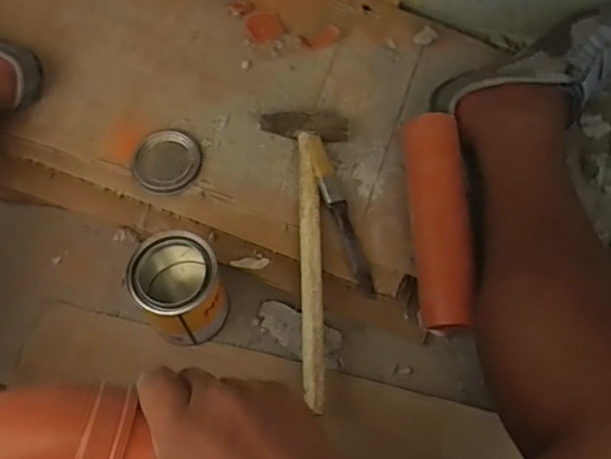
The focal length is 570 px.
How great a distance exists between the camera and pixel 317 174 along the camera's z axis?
0.59 meters

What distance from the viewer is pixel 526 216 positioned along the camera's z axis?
1.661 ft

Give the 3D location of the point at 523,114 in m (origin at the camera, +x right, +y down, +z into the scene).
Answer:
(0.219, -0.115, 0.583)

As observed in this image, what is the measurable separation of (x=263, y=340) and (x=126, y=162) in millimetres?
244

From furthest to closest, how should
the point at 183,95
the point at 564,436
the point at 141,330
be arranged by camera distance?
1. the point at 183,95
2. the point at 141,330
3. the point at 564,436

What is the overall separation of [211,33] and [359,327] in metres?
0.39

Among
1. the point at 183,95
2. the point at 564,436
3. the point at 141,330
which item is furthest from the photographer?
the point at 183,95

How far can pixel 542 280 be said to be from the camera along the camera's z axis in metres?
0.47

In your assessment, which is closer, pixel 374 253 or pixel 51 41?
pixel 374 253

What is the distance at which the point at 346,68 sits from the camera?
67.5 centimetres

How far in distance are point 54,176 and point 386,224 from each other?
1.230ft

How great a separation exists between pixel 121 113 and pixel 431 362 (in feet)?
1.42

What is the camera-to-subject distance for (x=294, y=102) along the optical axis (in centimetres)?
65.5

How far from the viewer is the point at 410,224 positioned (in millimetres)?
590

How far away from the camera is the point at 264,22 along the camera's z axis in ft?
2.26

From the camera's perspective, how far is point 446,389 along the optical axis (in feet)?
1.83

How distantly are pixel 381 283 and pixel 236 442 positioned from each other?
33.7 centimetres

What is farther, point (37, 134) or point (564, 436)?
point (37, 134)

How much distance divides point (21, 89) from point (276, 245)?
32.8cm

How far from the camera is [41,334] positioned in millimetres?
581

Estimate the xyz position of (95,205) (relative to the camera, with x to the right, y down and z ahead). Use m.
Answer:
(-0.235, -0.027, 0.624)

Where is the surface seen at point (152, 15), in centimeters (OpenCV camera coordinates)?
(-19.2, -26.8, 70.2)

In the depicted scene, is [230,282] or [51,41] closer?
[230,282]
